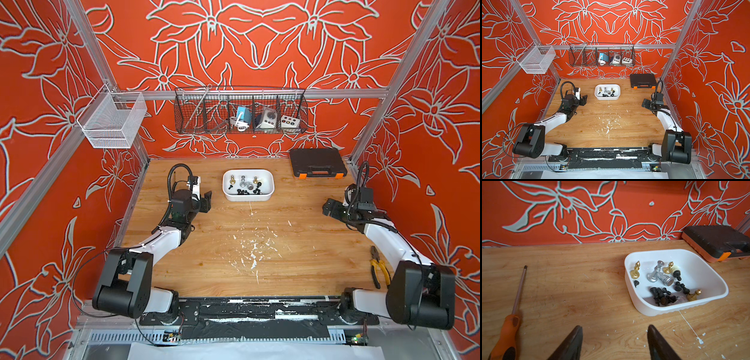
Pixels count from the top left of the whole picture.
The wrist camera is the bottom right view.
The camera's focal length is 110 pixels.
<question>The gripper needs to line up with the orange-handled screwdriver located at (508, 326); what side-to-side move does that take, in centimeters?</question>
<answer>It's 19.5 centimeters left.</answer>
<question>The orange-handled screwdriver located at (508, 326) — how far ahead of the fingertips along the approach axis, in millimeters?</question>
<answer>Roughly 69 millimeters.</answer>
